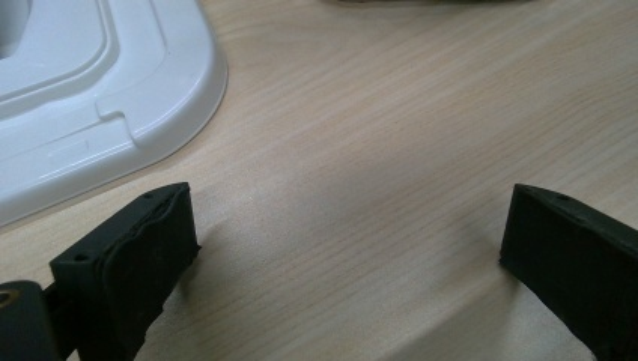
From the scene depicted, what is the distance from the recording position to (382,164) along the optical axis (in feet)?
0.368

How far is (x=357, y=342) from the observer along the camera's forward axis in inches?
3.48

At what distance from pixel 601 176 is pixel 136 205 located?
14.2 cm

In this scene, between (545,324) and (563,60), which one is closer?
(545,324)

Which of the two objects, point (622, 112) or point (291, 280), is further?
point (622, 112)

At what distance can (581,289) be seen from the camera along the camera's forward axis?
66mm

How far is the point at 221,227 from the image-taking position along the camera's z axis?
102mm

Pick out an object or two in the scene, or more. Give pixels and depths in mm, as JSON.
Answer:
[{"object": "white lid", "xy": [91, 97], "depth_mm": 116}]

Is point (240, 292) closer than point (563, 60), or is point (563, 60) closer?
point (240, 292)

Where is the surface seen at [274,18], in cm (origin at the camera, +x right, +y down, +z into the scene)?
(-2.0, -7.2, 14.4)

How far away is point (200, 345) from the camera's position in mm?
88

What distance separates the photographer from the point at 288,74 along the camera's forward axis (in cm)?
13.0

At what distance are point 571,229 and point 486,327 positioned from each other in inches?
1.52

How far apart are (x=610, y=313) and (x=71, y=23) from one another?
0.186 meters

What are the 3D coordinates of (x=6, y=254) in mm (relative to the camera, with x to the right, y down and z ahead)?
(-95, 22, 98)

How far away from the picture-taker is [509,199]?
0.351 feet

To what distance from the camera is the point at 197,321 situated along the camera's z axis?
0.091 m

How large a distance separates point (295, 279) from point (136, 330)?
1.71 inches
